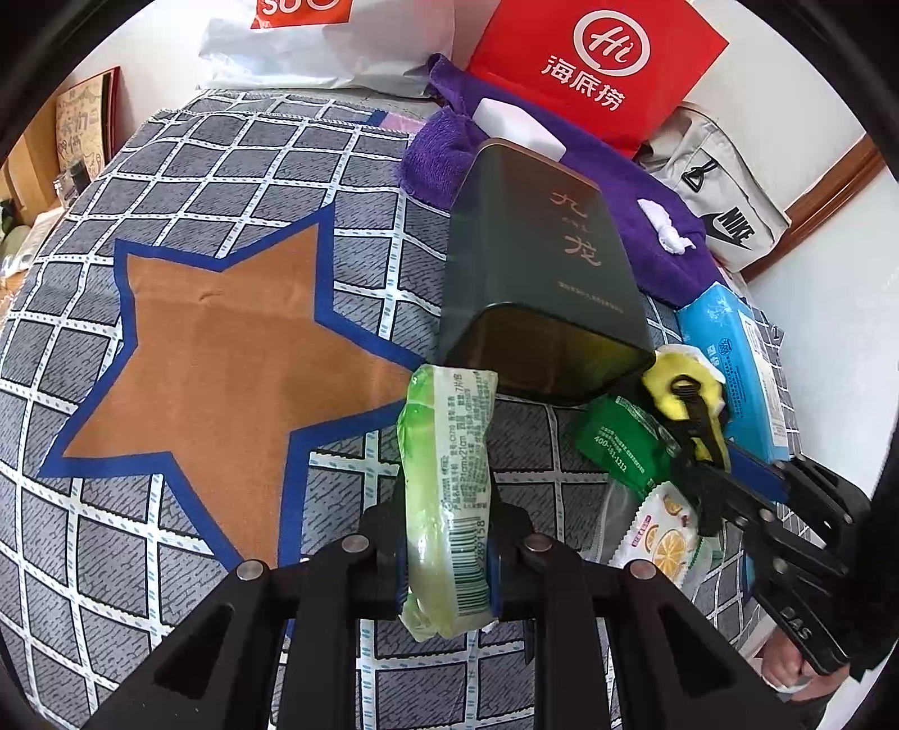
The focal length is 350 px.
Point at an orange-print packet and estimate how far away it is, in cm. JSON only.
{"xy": [663, 533], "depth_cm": 13.8}
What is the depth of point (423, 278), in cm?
16.5
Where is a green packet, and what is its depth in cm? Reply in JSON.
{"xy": [624, 443], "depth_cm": 15.2}
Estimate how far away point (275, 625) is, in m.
0.058
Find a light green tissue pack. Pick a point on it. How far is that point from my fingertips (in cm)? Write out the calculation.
Where the fingertips would meet: pixel (443, 480), depth ≈ 13.1 cm
Light green tissue pack: pixel (449, 478), depth ≈ 8.2 cm
Forward = object depth - fingertip depth = 8.2 - 13.1 = -4.9 cm
Right of the fingertips ≈ 0.2 cm
Down from the fingertips ≈ -1.3 cm
Distance = √(forward² + right² + down²) = √((-4.9)² + 0.2² + (-1.3)²) = 5.1 cm
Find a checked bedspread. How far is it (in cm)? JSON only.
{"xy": [224, 168], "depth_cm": 15.1}
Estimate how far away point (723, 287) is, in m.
0.205
